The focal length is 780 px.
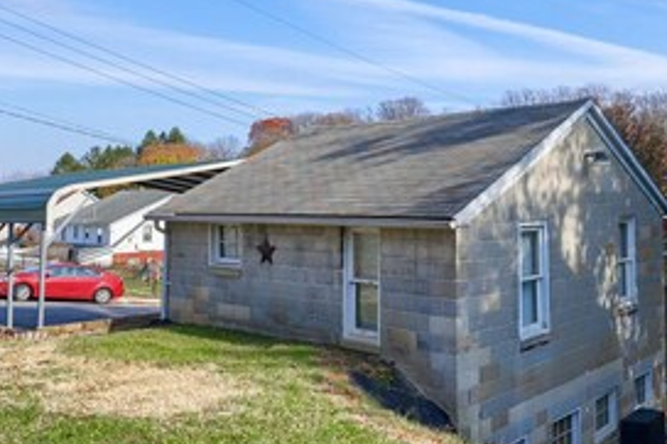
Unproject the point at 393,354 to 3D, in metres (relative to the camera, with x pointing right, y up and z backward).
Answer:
(0.96, -2.00, -11.84)

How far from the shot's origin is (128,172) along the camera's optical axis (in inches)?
692

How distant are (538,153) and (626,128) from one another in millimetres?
36744

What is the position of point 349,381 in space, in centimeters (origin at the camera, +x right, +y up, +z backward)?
(28, -220, -1097)

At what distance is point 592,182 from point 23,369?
966 cm

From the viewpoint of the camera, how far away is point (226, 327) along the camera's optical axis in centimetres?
1538

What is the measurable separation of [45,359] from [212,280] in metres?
3.60

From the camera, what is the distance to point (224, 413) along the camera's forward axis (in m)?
9.27

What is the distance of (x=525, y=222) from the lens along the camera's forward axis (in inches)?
480

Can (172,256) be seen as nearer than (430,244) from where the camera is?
No

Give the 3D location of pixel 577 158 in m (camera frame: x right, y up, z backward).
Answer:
(4.40, 1.15, -13.48)

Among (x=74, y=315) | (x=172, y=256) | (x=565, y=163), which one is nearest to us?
(x=565, y=163)

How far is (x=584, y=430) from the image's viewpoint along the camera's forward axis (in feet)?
44.8

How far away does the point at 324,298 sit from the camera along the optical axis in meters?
13.2

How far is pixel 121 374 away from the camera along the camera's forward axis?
38.0 ft

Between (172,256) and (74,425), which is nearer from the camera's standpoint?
(74,425)

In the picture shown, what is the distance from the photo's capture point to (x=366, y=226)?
12.2m

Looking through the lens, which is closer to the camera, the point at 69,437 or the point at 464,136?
the point at 69,437

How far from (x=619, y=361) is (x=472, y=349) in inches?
202

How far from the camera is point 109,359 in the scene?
1264 cm

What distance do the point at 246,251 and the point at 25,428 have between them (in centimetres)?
634

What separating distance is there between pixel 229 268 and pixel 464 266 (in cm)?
574

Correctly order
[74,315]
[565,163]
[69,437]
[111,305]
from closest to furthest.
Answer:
[69,437], [565,163], [74,315], [111,305]
